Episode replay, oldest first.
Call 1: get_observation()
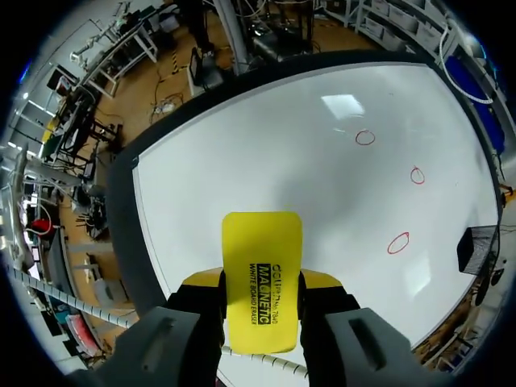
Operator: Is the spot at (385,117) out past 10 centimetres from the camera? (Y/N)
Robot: Y
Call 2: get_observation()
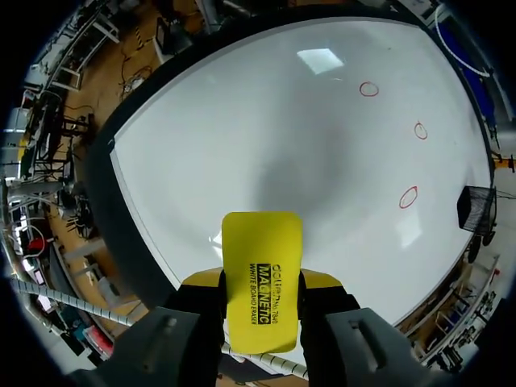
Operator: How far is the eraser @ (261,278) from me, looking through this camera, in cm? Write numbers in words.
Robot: nine centimetres
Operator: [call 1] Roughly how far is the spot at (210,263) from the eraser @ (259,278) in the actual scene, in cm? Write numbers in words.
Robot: fifteen centimetres
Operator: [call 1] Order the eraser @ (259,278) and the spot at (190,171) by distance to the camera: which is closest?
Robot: the eraser @ (259,278)
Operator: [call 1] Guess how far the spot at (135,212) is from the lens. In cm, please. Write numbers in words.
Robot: twenty-four centimetres
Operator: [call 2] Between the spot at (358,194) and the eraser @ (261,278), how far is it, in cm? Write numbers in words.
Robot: fifteen centimetres
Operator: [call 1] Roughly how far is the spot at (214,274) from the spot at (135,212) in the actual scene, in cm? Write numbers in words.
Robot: twenty-six centimetres
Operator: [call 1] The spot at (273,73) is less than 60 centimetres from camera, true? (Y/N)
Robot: Y
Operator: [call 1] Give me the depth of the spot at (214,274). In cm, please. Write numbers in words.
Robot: nine centimetres
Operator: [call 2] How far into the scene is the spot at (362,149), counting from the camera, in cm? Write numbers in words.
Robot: seventeen centimetres
